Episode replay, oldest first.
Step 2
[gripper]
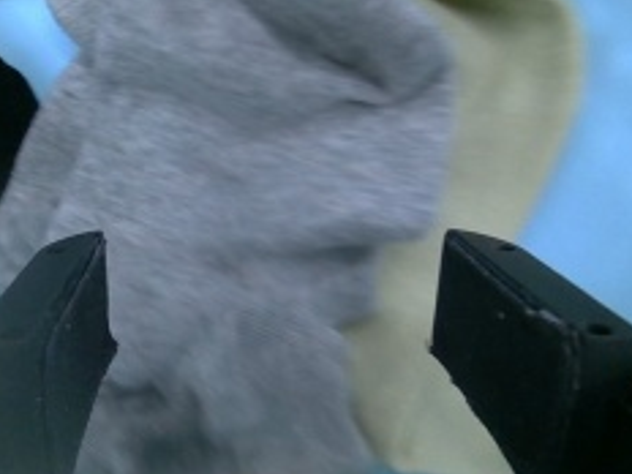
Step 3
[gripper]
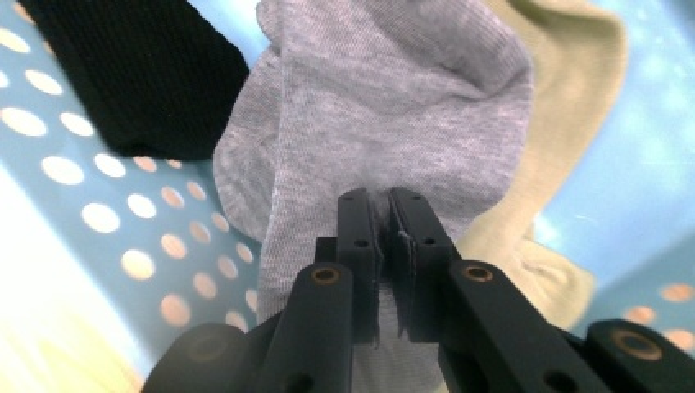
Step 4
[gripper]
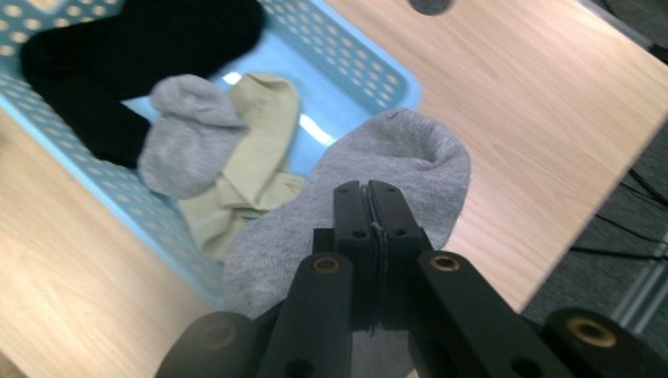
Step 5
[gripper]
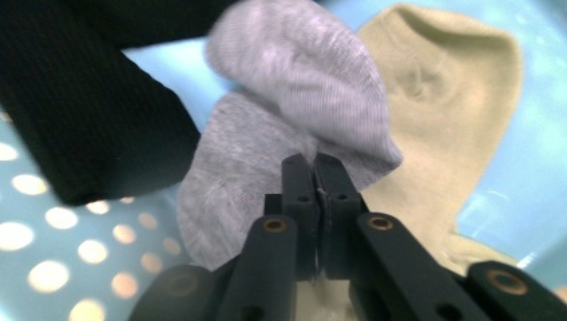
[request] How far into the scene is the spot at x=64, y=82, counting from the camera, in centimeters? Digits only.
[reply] 11.9
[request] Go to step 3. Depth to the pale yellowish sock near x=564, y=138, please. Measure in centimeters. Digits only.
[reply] 13.3
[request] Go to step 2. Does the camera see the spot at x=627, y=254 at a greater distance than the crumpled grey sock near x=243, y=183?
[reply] Yep.
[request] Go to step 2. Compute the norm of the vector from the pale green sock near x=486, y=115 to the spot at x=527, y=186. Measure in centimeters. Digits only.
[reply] 2.1
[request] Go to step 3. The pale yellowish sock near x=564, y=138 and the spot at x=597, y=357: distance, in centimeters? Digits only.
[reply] 10.2
